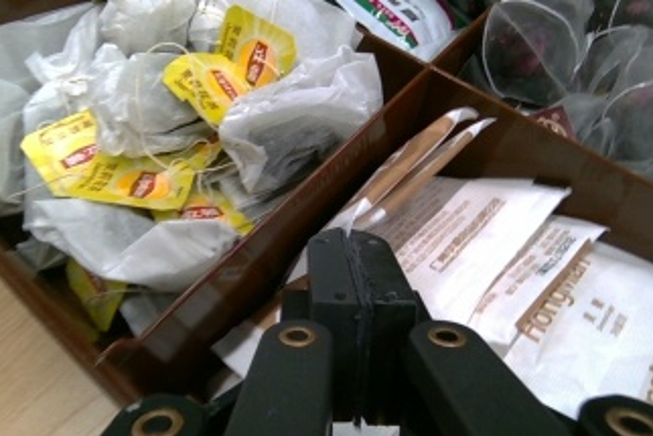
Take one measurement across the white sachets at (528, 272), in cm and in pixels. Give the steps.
Physical size ≈ 1.1 cm
Edge pixels: (513, 260), (546, 287)
Size in the image = √((546 - 513)² + (287 - 260)²) = 43 px
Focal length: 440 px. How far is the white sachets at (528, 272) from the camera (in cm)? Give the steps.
Distance from the camera = focal length · physical size / size in the image = 440 · 1.1 / 43 = 11.3 cm
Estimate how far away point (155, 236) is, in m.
0.103
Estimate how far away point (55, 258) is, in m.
0.141
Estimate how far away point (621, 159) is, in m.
0.144
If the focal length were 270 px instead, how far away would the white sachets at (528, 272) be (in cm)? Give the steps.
Distance from the camera = focal length · physical size / size in the image = 270 · 1.1 / 43 = 6.9 cm
